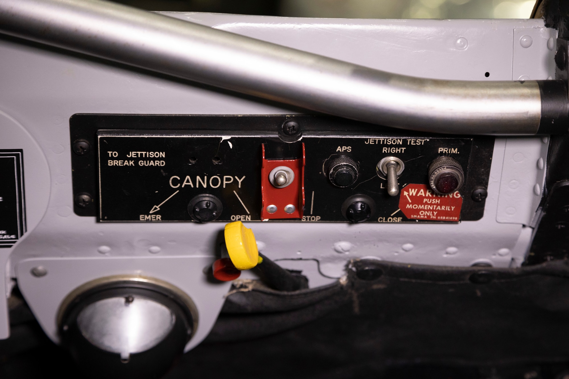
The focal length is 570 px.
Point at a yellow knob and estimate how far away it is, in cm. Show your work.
Position in the image: (241, 246)
Endpoints: (232, 222), (249, 268)
Apparent size = sqrt((249 - 232)^2 + (268 - 222)^2) = 49 px
Actual size: about 2.2 cm
Distance from the camera = focal length * actual size / apparent size = 570 * 2.2 / 49 = 25.6 cm
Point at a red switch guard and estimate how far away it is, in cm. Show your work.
Position in the image: (285, 192)
Endpoints: (280, 218), (302, 143)
Apparent size = sqrt((302 - 280)^2 + (218 - 143)^2) = 78 px
Actual size: about 3.8 cm
Distance from the camera = focal length * actual size / apparent size = 570 * 3.8 / 78 = 27.8 cm
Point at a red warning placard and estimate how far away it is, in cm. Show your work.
Position in the image: (429, 204)
Endpoints: (399, 198), (459, 209)
Apparent size = sqrt((459 - 399)^2 + (209 - 198)^2) = 61 px
Actual size: about 3.1 cm
Distance from the camera = focal length * actual size / apparent size = 570 * 3.1 / 61 = 29.0 cm
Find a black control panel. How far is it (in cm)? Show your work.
Position in the image: (272, 171)
Endpoints: (72, 165), (488, 174)
Apparent size = sqrt((488 - 72)^2 + (174 - 165)^2) = 416 px
Actual size: about 19.9 cm
Distance from the camera = focal length * actual size / apparent size = 570 * 19.9 / 416 = 27.3 cm
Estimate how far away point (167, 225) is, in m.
0.288
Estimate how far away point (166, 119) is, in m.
0.265
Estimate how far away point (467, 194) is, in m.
0.286
